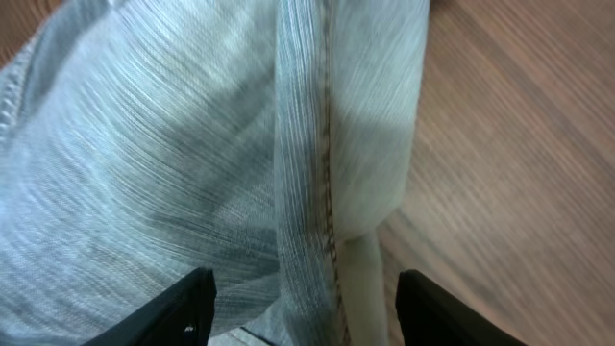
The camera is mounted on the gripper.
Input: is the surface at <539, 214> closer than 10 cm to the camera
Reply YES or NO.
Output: NO
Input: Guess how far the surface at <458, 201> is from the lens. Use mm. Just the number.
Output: 180
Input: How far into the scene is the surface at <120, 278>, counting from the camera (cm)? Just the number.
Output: 10.3
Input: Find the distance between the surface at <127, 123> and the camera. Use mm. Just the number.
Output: 89
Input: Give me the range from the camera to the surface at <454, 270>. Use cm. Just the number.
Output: 17.7
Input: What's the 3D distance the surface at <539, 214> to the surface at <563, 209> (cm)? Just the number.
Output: 1.3
